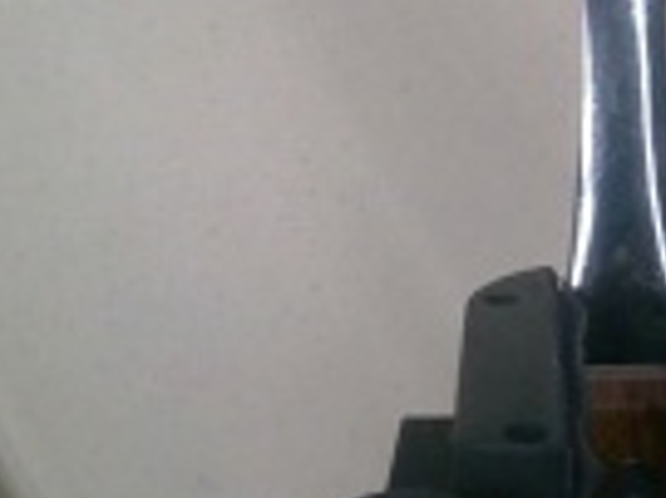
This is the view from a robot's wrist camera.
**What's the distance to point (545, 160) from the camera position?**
17.0 cm

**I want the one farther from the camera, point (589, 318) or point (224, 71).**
Point (224, 71)

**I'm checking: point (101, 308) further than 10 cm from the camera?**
Yep

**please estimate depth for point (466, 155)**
17.4 cm

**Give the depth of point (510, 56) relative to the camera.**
17.3 cm

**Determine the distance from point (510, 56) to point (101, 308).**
8.1 cm

